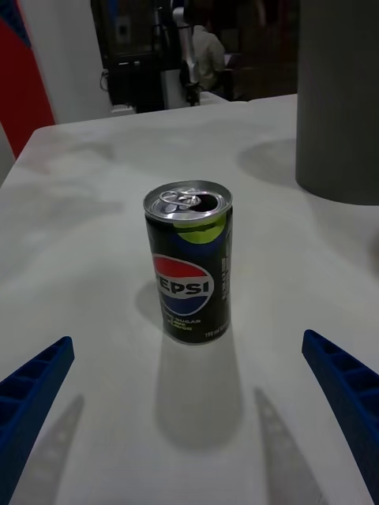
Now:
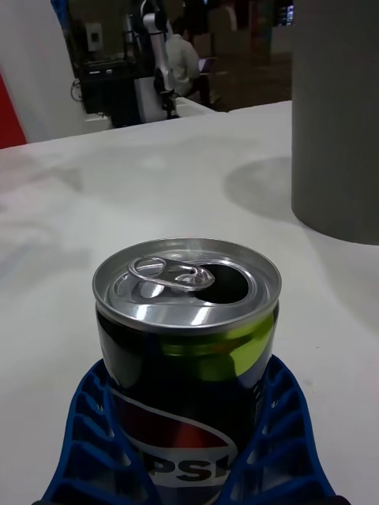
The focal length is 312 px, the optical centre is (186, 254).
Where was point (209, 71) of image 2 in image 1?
[234, 67]
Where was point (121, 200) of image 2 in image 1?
[147, 167]
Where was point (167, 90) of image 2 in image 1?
[192, 82]
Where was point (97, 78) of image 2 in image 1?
[125, 69]
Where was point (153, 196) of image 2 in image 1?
[175, 166]
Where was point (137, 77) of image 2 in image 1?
[164, 69]
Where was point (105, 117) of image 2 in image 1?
[130, 108]
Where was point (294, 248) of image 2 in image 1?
[291, 206]
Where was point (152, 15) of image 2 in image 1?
[181, 9]
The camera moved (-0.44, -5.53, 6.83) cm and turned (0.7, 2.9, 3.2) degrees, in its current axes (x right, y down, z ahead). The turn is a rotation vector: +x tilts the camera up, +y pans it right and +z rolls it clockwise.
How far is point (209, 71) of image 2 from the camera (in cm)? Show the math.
Match in image 1: (234, 67)
Lens distortion: small
With the camera's turn undone = (234, 67) rotated by (-0.7, -2.9, -3.2) degrees = (207, 71)
Shift in x = 207 - 209 = -2 px, too small to triangulate
Depth ≈ 377.8 cm
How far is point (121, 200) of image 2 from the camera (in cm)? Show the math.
Match in image 1: (147, 167)
Lens distortion: small
With the camera's turn undone = (147, 167) rotated by (-0.7, -2.9, -3.2) degrees = (126, 173)
Shift in y = 173 - 200 = -27 px
Pixels from centre = 173 - 254 = -81 px
Depth = (focal length × move down - pixels from centre × move ahead) / shift = (312 × (-5.53) - (-81) × 6.83) / (-27) = (-1725.36 - (-553.23)) / (-27) = -1172.13 / (-27) = 43.4 cm
